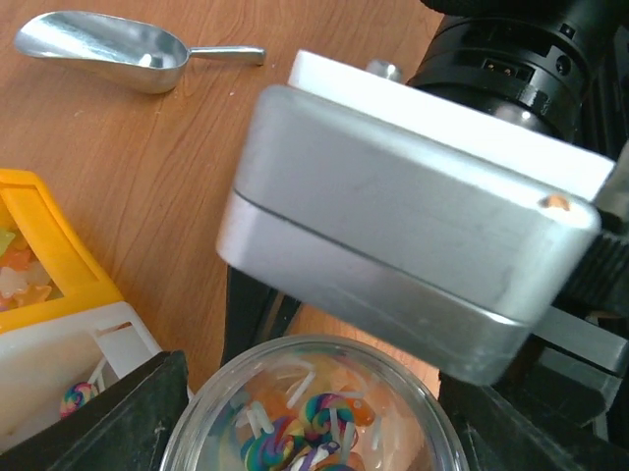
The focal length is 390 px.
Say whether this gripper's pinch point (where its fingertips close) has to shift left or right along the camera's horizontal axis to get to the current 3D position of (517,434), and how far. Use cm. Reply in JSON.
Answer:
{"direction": "right", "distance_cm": 3.2}

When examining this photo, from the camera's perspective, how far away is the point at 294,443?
0.118m

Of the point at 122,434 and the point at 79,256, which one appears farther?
the point at 79,256

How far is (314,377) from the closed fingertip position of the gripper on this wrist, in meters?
0.020

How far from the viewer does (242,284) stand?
4.54 inches

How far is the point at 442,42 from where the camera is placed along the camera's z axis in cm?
13.0

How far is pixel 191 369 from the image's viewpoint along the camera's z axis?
0.801ft

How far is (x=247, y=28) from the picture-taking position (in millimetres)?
363

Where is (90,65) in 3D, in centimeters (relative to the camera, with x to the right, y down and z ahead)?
(-16.0, -12.6, 27.7)

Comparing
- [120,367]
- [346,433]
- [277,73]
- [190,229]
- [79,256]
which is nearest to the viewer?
[346,433]

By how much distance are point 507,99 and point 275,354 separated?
99 mm

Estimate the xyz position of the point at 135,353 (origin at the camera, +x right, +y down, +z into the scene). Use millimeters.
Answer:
(-97, 64, 210)

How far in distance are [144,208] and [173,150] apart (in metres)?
0.054

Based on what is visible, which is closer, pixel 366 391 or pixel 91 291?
pixel 366 391

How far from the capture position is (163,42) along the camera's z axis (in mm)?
315

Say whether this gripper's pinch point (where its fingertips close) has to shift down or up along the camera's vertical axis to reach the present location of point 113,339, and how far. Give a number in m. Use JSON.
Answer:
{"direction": "down", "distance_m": 0.022}

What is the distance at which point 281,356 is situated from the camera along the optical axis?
10.1 centimetres

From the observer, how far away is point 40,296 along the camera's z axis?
25.1 cm

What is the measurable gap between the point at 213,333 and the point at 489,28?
22.1 centimetres

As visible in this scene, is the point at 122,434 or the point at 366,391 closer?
the point at 122,434

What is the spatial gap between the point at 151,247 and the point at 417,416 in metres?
0.233

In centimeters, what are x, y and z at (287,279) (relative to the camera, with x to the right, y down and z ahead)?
(-0.3, 0.5, 5.0)

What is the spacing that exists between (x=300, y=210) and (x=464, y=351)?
26 mm

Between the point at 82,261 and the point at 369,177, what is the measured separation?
0.785ft

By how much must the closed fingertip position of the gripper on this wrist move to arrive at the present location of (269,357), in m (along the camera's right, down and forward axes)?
(-0.011, -0.004, 0.003)

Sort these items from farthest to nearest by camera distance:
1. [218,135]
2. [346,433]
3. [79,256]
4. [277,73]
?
1. [277,73]
2. [218,135]
3. [79,256]
4. [346,433]

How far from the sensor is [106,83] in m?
0.333
